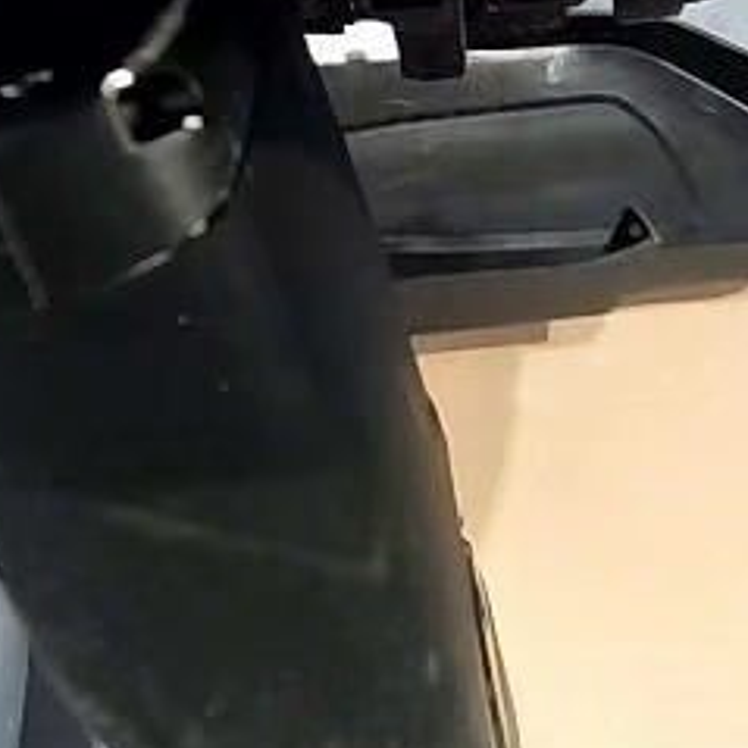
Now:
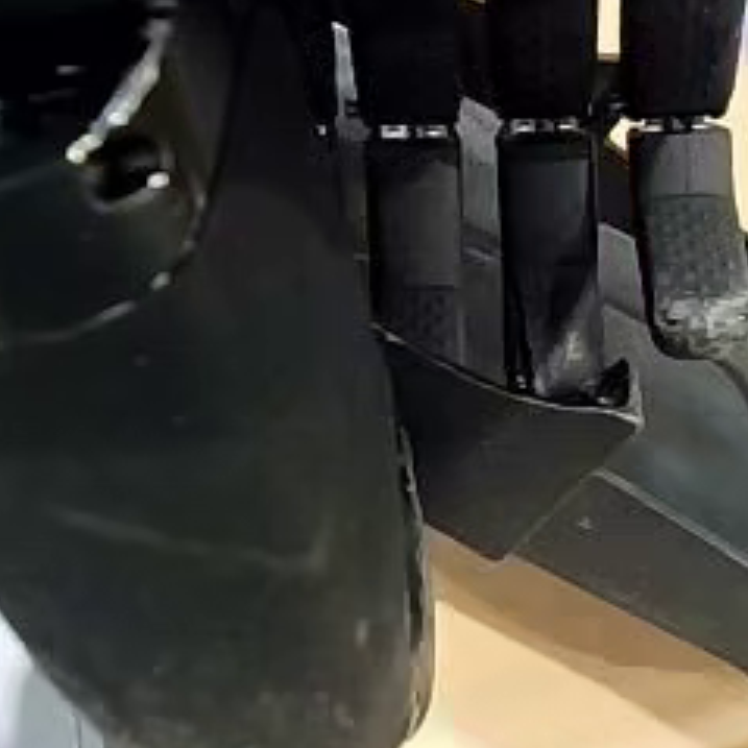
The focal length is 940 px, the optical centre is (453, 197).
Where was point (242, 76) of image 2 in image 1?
on the gripper
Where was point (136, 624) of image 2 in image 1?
on the gripper
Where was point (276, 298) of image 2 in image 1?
on the gripper
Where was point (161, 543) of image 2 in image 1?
on the gripper
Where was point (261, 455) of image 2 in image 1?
on the gripper
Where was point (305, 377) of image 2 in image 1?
on the gripper
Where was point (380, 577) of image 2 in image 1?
on the gripper
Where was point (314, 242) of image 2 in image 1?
on the gripper
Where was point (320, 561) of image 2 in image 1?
on the gripper
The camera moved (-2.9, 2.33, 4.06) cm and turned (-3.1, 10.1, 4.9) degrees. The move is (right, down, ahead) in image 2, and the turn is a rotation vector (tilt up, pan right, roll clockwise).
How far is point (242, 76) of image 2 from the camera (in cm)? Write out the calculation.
Match in image 1: it moves with the camera, so can't triangulate
Depth ≈ 6.3 cm
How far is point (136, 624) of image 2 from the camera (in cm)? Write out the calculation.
Match in image 1: it moves with the camera, so can't triangulate
Depth ≈ 7.6 cm
